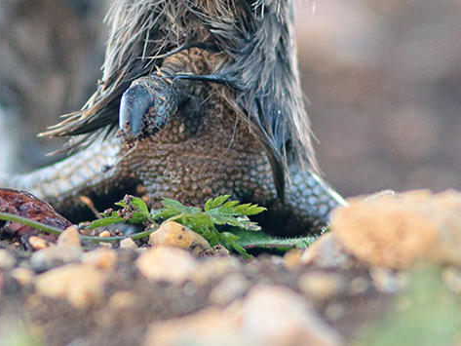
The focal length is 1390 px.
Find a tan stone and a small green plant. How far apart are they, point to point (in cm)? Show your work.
Tan stone: at (415, 229), depth ≈ 37.2 cm
Small green plant: at (201, 222), depth ≈ 42.6 cm
Difference in the image plane ≈ 5.6 cm
Depth difference = 42.6 − 37.2 = 5.4 cm
Total distance = √(difference in the image plane² + depth difference²) = √(5.6² + 5.4²) = 7.8 cm
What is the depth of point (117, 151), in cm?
46.9
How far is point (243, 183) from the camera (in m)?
0.469
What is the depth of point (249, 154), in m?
0.470
